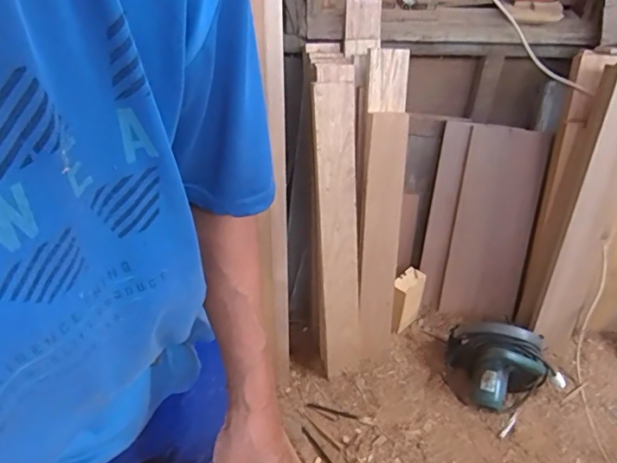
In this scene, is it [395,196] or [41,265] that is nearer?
[41,265]

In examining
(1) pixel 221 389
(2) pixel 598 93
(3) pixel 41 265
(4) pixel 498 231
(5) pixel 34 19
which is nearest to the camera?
(5) pixel 34 19

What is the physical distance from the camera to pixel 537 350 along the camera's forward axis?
1293 mm

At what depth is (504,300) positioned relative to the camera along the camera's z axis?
1.515 m

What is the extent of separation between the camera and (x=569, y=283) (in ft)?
4.525

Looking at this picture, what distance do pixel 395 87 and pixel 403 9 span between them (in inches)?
11.22

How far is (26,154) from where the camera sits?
0.762ft

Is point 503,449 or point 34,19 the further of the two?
point 503,449

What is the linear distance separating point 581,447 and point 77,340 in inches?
52.84

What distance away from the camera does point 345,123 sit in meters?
1.162

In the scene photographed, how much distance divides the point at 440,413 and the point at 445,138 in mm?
774

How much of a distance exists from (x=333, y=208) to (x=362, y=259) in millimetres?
159

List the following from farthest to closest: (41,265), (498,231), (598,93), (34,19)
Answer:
(498,231)
(598,93)
(41,265)
(34,19)

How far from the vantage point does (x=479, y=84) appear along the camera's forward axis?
142.4 centimetres

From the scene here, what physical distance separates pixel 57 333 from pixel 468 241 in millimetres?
1455

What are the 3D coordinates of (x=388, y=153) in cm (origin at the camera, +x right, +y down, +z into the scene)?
(18.9, -18.2, 119.0)

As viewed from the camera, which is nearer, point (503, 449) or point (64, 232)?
point (64, 232)

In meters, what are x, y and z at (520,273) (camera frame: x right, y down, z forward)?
(0.627, 0.123, 1.477)

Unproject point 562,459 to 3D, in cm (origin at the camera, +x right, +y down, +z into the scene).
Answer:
(63.6, 57.0, 122.7)

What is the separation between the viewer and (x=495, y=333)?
4.314ft

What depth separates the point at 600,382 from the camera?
1.409 metres

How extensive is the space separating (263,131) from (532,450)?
1219mm

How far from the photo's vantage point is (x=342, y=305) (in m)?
1.273
